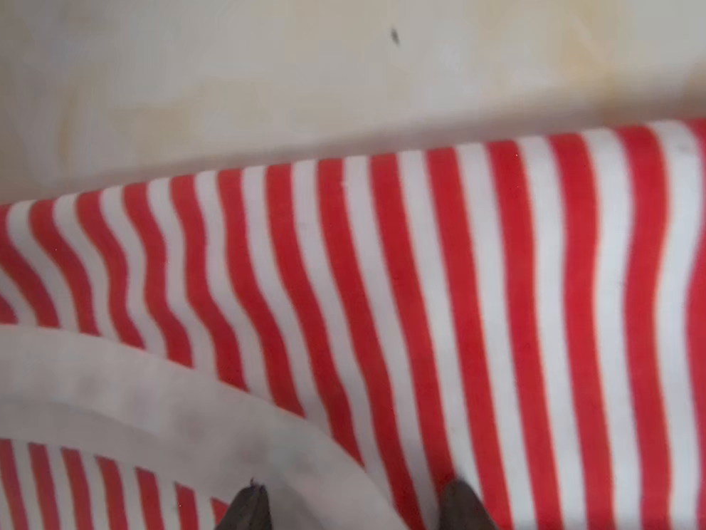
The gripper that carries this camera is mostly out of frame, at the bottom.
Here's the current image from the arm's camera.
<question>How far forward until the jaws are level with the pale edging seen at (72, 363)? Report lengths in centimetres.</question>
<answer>Approx. 1.9 cm.</answer>
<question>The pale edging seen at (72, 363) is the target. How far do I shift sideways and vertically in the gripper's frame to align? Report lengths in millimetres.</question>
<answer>Left by 56 mm and up by 23 mm.</answer>
